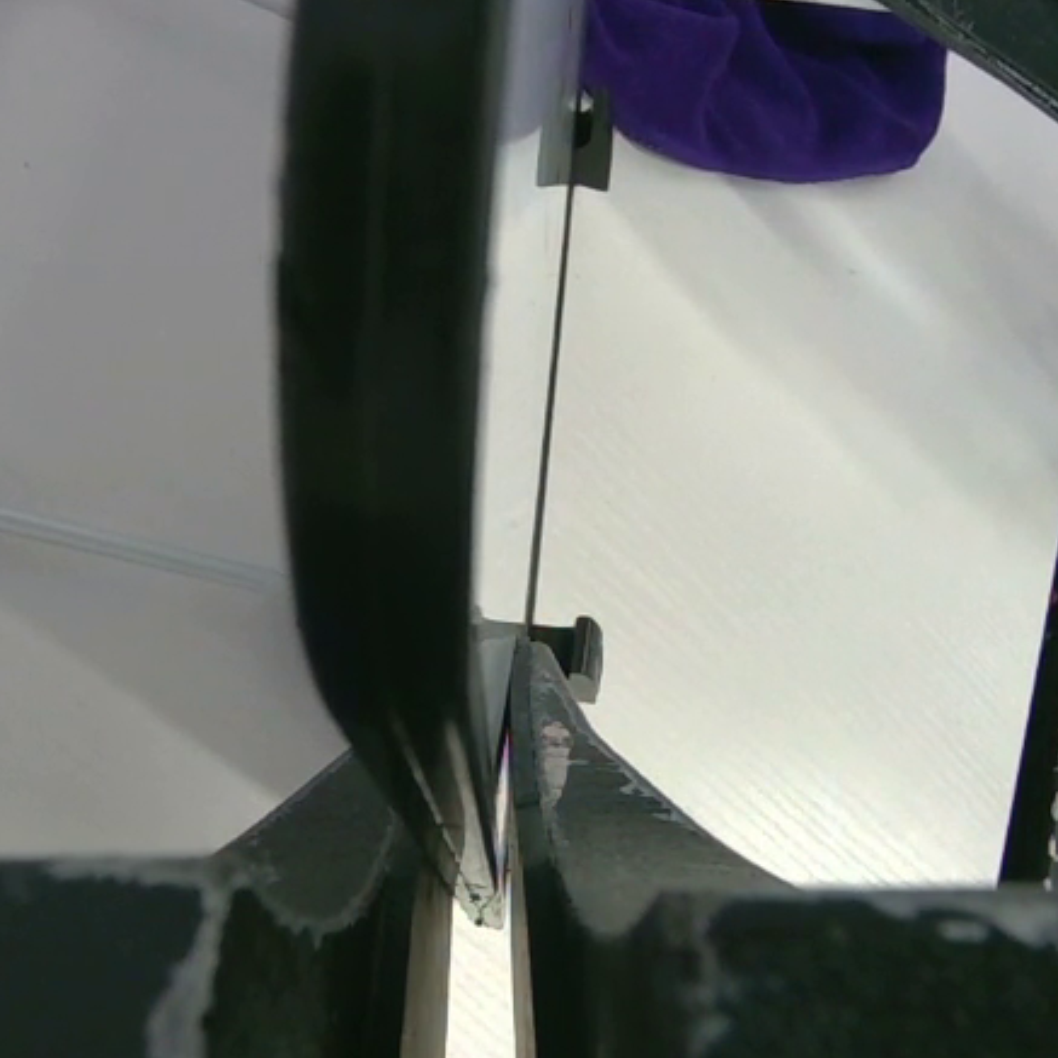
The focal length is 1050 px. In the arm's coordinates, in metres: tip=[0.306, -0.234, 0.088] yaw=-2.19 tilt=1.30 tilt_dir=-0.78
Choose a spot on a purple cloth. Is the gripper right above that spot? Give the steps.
Purple cloth: pixel (771, 88)
Spot straight below the gripper: (272, 759)
Offset right in the image ≈ 0.169 m
Offset up in the image ≈ 0.261 m
Image right, in the arm's axes = (cos(yaw), sin(yaw)) = (cos(-2.19), sin(-2.19)) = (-0.580, -0.814)
Image up, in the arm's axes = (-sin(yaw), cos(yaw)) = (0.814, -0.580)
Move = offset right × image right + offset up × image up = 0.169 × (-0.580, -0.814) + 0.261 × (0.814, -0.580) = (0.114, -0.289) m
Target = tip + move = (0.306, -0.234) + (0.114, -0.289) = (0.420, -0.523) m
Distance to move = √(0.114² + (-0.289)²) = 0.311 m
Lined up (within 0.02 m)? 0.311 ≥ 0.02, so no
